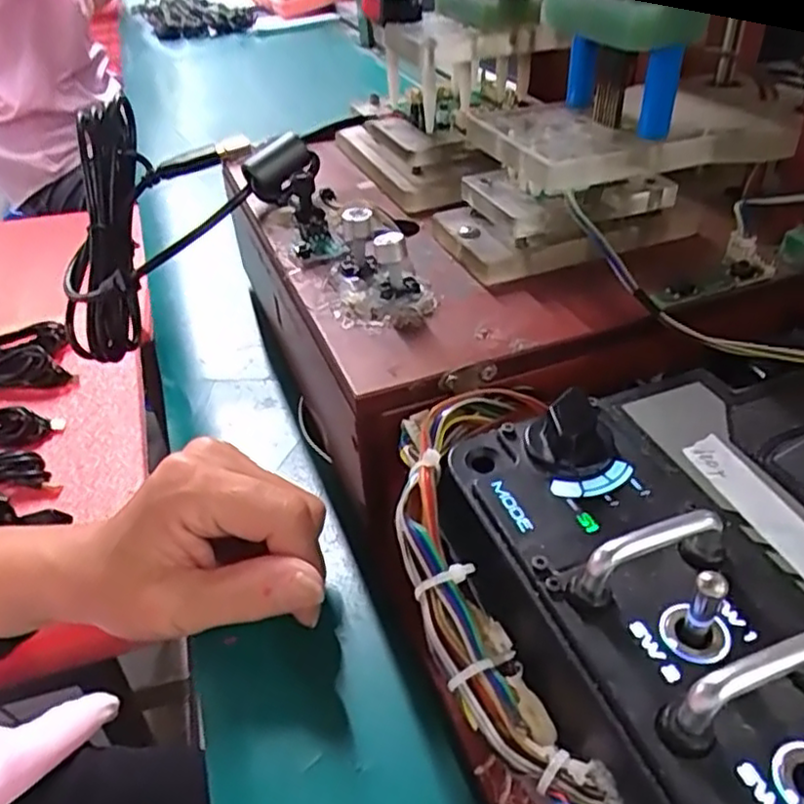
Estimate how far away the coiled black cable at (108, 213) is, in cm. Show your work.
Endpoints: (100, 105), (105, 363)
Actual size ≈ 14.1 cm
Size in pixels = sqrt((105 - 100)^2 + (363 - 105)^2) = 258 px
Focal length ≈ 700 px
Distance from the camera = focal length * actual size / size in pixels = 700 * 14.1 / 258 = 38.3 cm
